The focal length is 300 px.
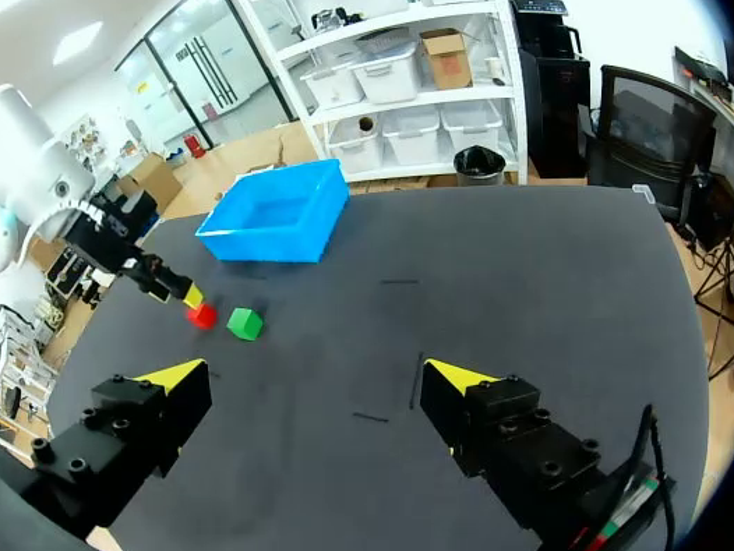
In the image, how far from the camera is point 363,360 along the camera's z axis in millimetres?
298

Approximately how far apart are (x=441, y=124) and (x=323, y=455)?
62.17 inches

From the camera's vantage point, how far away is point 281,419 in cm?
27.5

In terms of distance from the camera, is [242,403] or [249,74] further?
[249,74]

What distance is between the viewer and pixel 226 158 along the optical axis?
3.051m

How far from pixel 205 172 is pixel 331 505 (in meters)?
3.689

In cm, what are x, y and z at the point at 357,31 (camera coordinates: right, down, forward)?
(0.2, -106.0, 96.3)

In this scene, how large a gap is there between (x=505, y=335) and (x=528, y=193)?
231 millimetres

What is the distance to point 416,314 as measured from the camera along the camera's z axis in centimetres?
31.5

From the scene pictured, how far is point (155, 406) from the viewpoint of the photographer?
0.068 m

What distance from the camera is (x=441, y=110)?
1394 mm

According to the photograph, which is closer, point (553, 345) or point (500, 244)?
point (553, 345)

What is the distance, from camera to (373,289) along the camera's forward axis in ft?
1.161

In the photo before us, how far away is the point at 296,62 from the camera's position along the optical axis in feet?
8.520

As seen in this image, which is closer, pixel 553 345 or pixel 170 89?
pixel 553 345

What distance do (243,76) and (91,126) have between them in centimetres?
292.2

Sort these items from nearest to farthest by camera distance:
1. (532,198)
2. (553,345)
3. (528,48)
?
1. (553,345)
2. (532,198)
3. (528,48)

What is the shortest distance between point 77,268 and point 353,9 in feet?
12.050

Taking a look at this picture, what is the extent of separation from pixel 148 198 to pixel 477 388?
0.373m

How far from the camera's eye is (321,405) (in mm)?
276

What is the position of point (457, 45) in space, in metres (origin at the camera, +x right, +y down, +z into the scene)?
(0.419, -0.948, 0.919)

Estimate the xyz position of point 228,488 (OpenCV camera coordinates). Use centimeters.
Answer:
(-13.7, 23.3, 22.8)

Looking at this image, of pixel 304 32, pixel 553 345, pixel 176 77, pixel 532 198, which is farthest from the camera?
pixel 176 77
